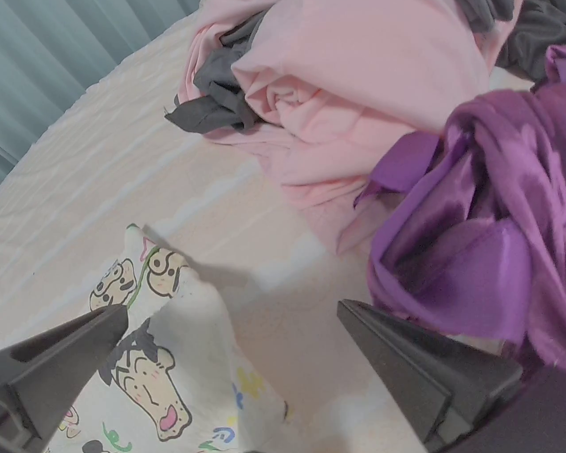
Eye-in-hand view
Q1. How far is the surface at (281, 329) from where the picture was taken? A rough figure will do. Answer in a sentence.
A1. The scene depth at the surface at (281, 329) is 114 millimeters.

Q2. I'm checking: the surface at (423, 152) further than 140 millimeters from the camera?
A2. no

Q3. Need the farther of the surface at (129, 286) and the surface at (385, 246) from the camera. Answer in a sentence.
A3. As for the surface at (129, 286) and the surface at (385, 246), the farther away is the surface at (129, 286).

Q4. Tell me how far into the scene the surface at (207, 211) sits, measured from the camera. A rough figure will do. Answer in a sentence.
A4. The estimated depth of the surface at (207, 211) from the camera is 156 millimeters.

